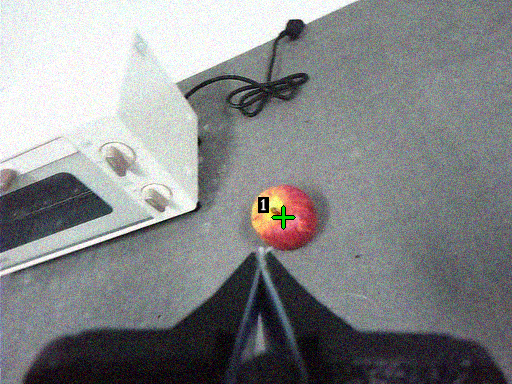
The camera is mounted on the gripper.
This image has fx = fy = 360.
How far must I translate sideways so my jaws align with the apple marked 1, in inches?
Looks like 0.9 inches to the right.
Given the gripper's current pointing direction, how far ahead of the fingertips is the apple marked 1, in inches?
Estimated 9.4 inches.
